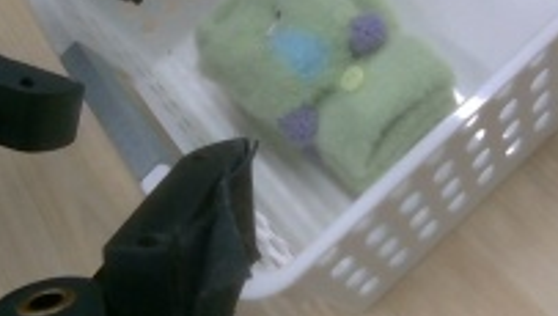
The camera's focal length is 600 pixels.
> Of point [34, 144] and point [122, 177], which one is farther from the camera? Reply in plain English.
Between point [122, 177] and point [34, 144], the greater distance from the camera belongs to point [122, 177].
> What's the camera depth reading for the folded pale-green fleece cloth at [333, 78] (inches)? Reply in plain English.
The z-distance from the camera to the folded pale-green fleece cloth at [333, 78] is 9.5 inches.
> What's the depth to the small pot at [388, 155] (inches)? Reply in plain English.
This photo doesn't show any small pot.
